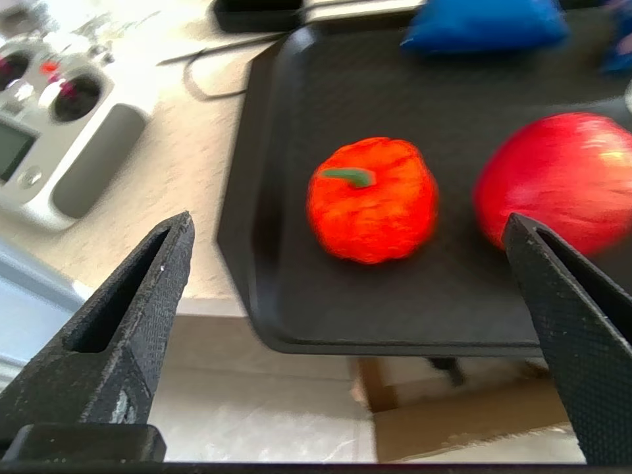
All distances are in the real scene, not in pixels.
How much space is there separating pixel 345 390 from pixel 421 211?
90.2 cm

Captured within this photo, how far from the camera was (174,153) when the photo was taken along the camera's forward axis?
1.245 feet

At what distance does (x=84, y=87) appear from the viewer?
363 millimetres

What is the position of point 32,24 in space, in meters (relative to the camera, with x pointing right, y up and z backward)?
(-0.312, 0.234, -0.474)

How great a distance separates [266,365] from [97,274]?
2.749ft

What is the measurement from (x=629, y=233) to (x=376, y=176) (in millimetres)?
163

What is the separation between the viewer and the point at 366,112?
1.140ft

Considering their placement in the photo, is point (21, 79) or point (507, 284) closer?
point (507, 284)

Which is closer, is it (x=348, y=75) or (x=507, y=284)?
(x=507, y=284)

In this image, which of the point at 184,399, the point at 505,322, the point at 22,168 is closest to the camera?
the point at 505,322

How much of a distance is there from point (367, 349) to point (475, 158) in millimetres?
160

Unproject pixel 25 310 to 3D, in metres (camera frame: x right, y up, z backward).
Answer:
(-0.184, -0.046, -0.273)

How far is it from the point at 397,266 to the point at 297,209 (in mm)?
85

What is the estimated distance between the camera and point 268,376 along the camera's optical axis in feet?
3.621

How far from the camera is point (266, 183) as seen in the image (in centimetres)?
30.9

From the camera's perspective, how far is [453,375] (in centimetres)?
102.2

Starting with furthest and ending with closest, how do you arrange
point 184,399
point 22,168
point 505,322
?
point 184,399
point 22,168
point 505,322

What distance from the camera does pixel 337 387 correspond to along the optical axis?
42.09 inches

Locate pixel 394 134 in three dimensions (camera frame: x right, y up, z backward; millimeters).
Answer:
(61, 80, -334)

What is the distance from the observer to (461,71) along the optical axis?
34.7 centimetres

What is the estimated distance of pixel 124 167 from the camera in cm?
38.1

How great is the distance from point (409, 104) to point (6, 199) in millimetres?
325

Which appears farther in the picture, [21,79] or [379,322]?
[21,79]
